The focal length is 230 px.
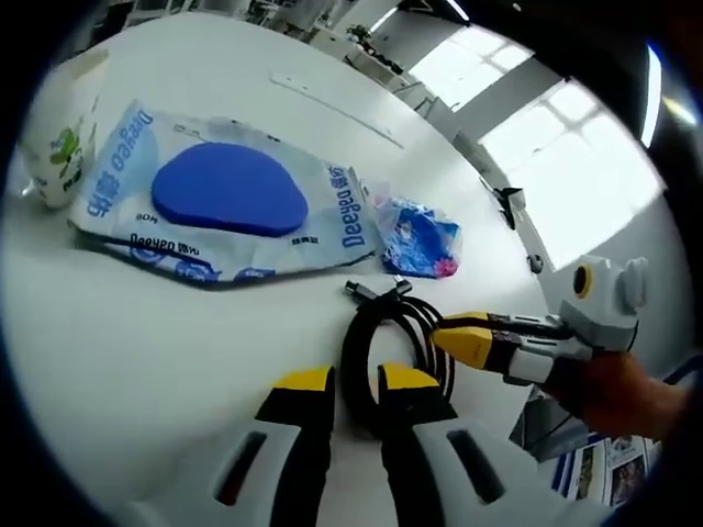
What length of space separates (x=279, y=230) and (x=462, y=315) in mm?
161

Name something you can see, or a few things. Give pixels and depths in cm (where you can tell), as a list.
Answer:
- flat wipes pack (225, 214): 11.9 cm
- white table (132, 329)
- black cable (398, 349)

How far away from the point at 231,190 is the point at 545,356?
0.775 ft

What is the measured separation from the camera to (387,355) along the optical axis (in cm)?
16.4

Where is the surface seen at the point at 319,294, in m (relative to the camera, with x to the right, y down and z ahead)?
(-0.026, 0.021, 0.152)

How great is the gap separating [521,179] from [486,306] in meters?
2.442

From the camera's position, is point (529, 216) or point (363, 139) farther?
point (529, 216)

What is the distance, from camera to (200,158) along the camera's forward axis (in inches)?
4.65

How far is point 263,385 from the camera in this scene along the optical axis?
0.102 metres

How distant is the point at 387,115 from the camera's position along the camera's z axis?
0.501 metres

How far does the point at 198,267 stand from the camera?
101 mm

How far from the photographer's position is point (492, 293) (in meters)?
0.387

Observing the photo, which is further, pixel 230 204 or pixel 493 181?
pixel 493 181

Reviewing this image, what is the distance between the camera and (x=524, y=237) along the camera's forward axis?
1866mm

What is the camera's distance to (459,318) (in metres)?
0.178

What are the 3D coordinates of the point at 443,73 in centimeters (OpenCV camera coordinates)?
(144.4, -319.9, 271.1)

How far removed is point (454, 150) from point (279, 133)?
1101mm
